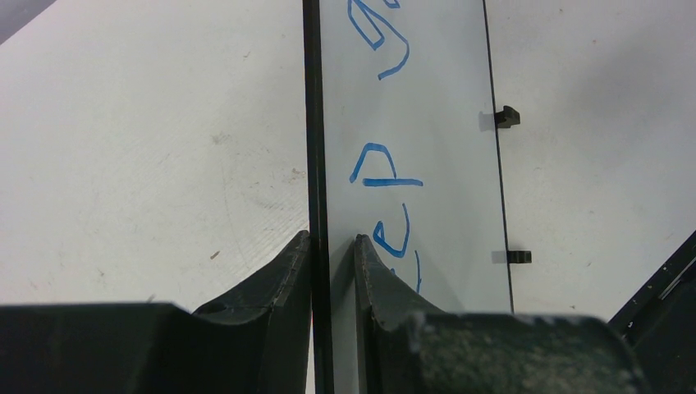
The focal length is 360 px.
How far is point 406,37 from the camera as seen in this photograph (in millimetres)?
221

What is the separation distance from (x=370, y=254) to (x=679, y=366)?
45.8 centimetres

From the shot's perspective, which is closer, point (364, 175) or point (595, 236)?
point (364, 175)

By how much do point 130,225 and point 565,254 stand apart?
47.8 cm

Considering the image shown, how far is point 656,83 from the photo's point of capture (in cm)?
40.6

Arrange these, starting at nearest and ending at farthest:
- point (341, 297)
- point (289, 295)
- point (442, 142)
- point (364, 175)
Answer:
point (289, 295) < point (341, 297) < point (364, 175) < point (442, 142)

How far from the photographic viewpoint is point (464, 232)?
0.27 metres

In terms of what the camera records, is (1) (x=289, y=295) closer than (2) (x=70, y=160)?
Yes

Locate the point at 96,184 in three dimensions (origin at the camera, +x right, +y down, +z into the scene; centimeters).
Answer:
(-27.8, -1.9, 39.1)

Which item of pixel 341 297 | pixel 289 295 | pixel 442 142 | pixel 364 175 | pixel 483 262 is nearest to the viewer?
pixel 289 295

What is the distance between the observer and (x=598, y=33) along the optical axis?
0.41m

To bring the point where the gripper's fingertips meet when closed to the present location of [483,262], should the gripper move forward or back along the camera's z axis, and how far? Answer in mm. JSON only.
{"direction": "forward", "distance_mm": 152}

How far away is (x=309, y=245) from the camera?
4.91 inches

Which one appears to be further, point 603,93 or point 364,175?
point 603,93

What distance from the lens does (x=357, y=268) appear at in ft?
0.36

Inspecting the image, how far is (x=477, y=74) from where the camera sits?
0.35 meters

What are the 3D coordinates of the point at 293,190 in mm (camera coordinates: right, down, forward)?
(-58, -12, 393)

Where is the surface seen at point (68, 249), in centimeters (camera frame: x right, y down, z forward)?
(-30.4, 5.3, 38.4)

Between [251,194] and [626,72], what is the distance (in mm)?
453

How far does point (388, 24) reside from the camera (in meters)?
0.20

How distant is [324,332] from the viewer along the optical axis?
128mm

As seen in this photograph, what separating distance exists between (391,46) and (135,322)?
0.20m

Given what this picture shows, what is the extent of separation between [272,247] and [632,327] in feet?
1.32

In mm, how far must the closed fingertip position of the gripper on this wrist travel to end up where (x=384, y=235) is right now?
34

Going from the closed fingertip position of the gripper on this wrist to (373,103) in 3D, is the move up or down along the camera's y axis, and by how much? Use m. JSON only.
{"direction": "up", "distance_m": 0.066}

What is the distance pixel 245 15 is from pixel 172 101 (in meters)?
0.13

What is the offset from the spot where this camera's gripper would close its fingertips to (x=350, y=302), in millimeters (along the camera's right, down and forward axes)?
(7, 23, -9)
